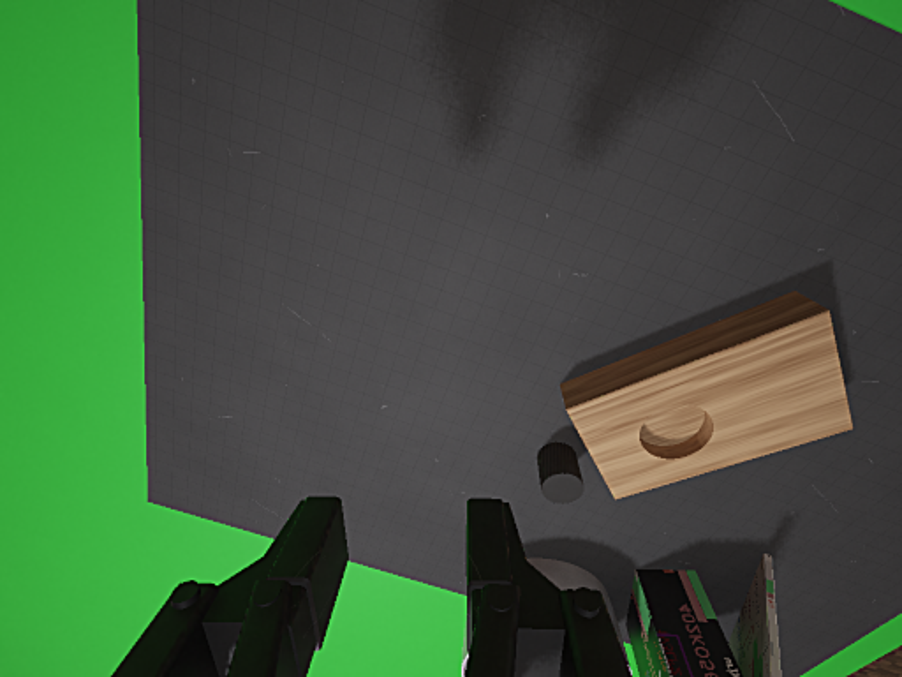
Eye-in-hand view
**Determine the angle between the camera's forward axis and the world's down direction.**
28 degrees

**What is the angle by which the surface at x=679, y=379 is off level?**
1 degree

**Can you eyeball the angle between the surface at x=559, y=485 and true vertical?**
89 degrees

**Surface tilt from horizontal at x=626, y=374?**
90 degrees

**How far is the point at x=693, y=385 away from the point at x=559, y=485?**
3 inches

